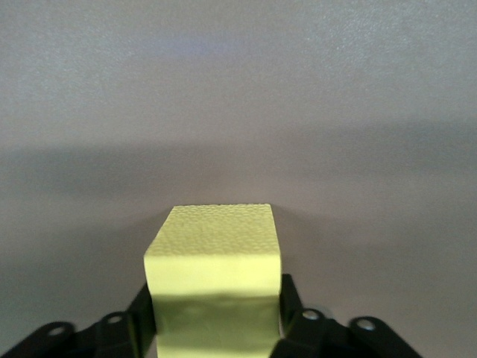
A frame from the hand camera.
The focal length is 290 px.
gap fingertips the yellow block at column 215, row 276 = 0.046 meters
